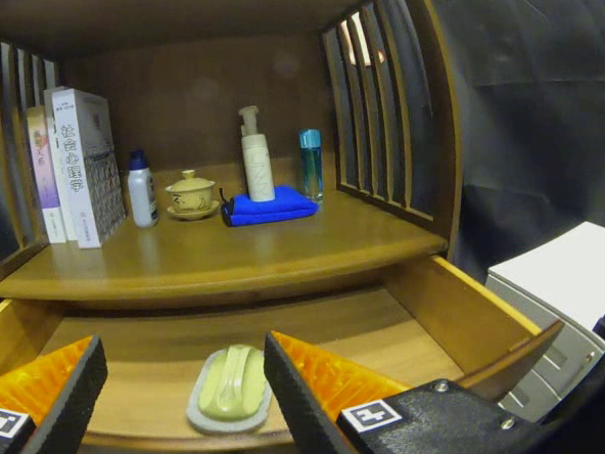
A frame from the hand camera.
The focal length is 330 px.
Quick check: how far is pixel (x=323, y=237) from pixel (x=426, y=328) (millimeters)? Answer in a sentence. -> The 3D distance between pixel (x=323, y=237) and pixel (x=426, y=328) comes to 191 millimeters.
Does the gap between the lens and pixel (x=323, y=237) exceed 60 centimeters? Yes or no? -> no
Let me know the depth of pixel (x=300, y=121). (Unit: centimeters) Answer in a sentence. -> The distance between the lens and pixel (x=300, y=121) is 62.5 centimeters.
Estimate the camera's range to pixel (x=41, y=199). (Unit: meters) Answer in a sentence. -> Seen from the camera, pixel (x=41, y=199) lies at a depth of 0.371 meters.
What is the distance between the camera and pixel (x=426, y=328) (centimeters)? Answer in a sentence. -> Relative to the camera, pixel (x=426, y=328) sits at a depth of 38.2 centimeters.
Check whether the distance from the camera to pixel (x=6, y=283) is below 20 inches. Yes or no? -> yes
